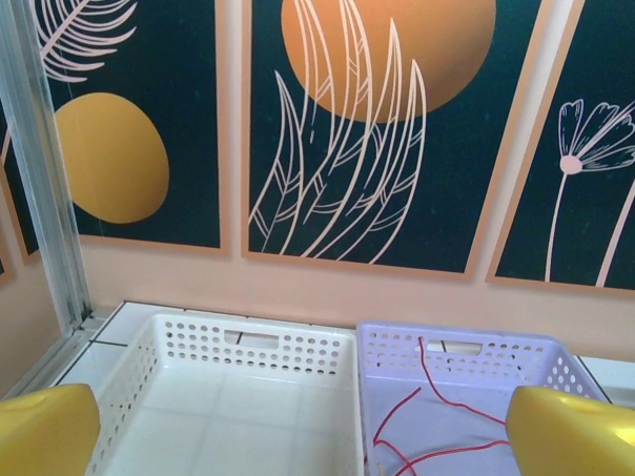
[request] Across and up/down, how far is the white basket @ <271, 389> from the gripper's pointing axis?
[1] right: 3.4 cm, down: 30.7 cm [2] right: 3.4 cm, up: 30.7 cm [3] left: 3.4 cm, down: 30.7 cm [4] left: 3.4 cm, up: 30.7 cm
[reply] 3
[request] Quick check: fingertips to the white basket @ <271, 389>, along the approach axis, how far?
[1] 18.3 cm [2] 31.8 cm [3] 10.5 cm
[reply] 2
